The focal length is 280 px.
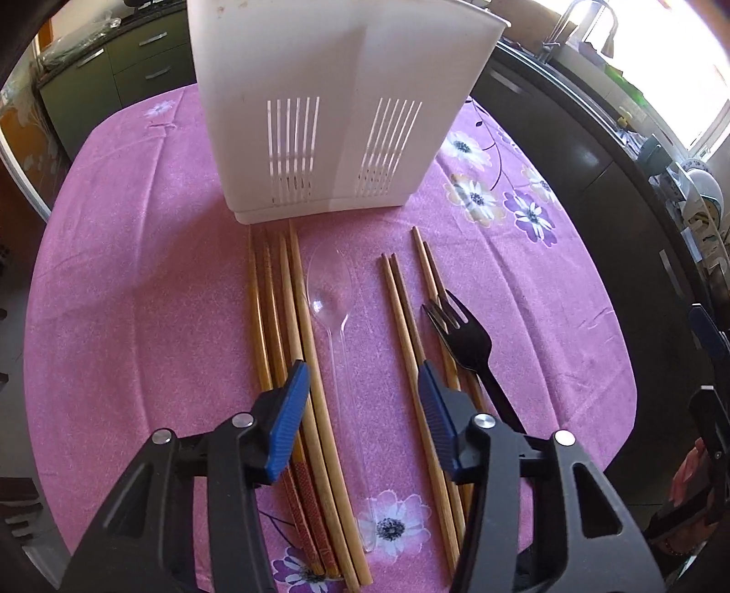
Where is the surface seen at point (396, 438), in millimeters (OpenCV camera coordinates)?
(20, 81, 148)

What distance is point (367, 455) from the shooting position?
0.464ft

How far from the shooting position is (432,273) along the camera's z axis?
7.56 inches

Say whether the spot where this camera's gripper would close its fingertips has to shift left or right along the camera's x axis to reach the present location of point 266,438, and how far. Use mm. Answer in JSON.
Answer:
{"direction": "left", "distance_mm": 28}

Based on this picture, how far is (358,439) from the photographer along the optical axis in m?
0.144

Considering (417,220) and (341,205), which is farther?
(417,220)

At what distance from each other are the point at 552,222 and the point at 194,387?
363 millimetres

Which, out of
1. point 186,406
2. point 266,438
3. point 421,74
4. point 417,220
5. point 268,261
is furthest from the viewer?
point 417,220

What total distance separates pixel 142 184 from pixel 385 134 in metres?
0.217

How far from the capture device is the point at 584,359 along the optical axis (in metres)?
0.196

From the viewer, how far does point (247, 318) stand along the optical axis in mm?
159

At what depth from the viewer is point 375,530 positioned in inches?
4.85

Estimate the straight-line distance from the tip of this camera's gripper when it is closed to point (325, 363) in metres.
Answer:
0.035

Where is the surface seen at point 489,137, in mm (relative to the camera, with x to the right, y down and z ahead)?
(169, -214, 300)

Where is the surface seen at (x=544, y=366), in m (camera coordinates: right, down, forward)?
(0.145, 0.054, 0.184)

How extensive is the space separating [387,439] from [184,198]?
0.745 feet

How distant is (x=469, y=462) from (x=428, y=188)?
22.0 cm

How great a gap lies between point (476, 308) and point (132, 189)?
1.015 ft

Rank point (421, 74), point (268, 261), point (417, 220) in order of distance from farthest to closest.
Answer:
point (417, 220)
point (268, 261)
point (421, 74)

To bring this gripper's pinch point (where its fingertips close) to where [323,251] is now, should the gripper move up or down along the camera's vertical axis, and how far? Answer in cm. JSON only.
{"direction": "up", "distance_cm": 6.7}

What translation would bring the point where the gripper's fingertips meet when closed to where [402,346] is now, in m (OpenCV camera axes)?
(0.025, -0.005, 0.039)

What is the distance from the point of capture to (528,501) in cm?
13.9

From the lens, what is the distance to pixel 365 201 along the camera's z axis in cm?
19.4

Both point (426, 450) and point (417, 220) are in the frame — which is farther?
point (417, 220)

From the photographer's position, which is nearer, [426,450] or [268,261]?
[426,450]

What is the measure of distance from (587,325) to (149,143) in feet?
1.609

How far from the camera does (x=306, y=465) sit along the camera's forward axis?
0.133m
